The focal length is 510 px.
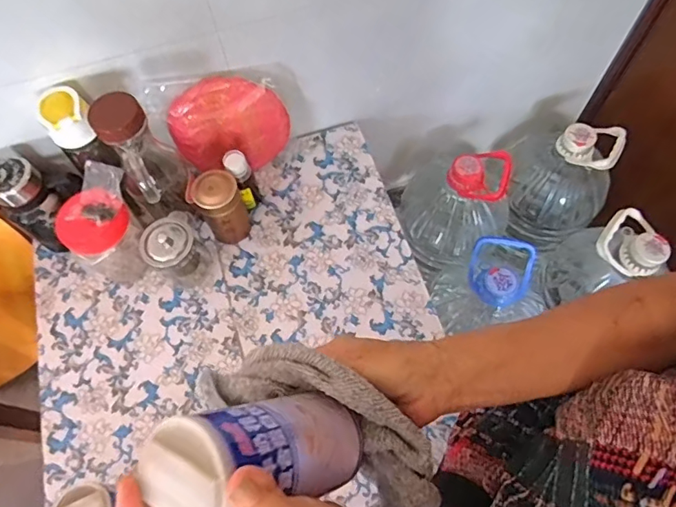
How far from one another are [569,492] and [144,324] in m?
0.64

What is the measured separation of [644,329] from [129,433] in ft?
2.12

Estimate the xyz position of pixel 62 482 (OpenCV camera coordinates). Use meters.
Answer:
(-0.373, 0.310, 0.683)

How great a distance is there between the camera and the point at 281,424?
28.0cm

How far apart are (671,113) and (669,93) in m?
0.04

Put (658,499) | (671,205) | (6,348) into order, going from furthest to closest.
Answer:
1. (6,348)
2. (671,205)
3. (658,499)

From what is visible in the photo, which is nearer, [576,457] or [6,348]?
[576,457]

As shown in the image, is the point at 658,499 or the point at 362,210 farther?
the point at 362,210

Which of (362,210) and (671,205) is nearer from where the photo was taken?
(362,210)

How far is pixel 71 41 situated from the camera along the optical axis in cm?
61.1

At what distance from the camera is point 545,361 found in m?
0.34

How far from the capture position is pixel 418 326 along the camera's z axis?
0.74 metres

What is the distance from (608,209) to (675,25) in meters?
0.34

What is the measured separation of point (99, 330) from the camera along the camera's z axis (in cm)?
76.7

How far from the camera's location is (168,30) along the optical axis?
63.1 centimetres

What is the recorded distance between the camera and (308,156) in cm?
87.1

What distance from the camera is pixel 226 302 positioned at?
0.77m

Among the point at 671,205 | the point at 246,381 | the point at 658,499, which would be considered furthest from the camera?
the point at 671,205

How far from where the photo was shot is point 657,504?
22.2cm

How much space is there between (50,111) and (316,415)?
562mm

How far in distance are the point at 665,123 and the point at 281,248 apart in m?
0.73

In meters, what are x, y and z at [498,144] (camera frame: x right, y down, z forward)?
(0.357, -0.243, 1.126)

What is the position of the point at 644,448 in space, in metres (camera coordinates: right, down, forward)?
(0.153, 0.098, 0.254)
